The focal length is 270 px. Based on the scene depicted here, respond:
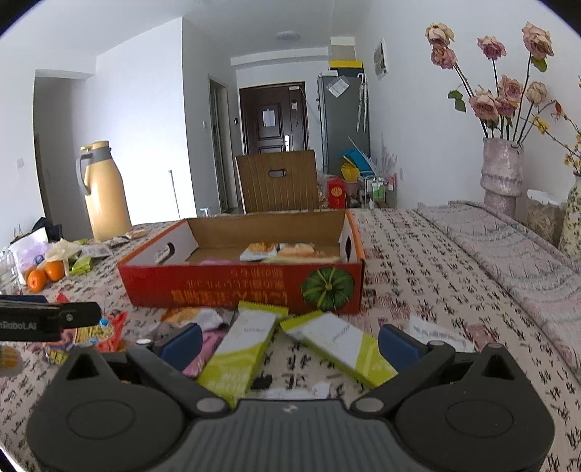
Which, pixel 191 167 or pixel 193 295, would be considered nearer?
pixel 193 295

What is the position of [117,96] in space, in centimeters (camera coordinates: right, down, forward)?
(-205.9, -196.2, 225.1)

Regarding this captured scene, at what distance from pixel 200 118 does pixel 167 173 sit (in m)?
0.835

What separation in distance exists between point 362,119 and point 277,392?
124.45 inches

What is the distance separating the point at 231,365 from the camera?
218 mm

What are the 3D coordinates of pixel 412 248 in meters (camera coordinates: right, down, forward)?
(0.227, -0.026, 0.472)

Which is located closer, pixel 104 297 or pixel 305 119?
pixel 104 297

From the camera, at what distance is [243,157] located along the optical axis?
122.7 cm

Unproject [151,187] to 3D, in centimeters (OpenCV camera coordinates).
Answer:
(-160.8, -86.4, 272.5)

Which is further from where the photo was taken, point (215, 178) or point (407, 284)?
point (215, 178)

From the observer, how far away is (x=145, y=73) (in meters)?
2.155

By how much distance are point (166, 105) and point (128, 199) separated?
4.000 ft

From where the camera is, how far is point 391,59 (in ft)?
4.973

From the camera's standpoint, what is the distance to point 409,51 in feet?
3.832

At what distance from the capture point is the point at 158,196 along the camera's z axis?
2.774 meters

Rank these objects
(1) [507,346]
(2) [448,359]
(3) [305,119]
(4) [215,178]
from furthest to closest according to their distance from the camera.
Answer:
(3) [305,119]
(4) [215,178]
(1) [507,346]
(2) [448,359]

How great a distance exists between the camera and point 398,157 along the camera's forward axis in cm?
182.4

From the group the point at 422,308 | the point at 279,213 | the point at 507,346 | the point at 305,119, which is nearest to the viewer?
the point at 507,346

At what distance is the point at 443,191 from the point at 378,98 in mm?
1567

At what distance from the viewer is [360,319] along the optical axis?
0.299 m

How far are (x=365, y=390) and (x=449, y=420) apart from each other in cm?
18.0

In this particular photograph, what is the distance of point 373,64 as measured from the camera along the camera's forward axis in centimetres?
203.9

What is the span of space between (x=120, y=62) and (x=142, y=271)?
3.504 meters
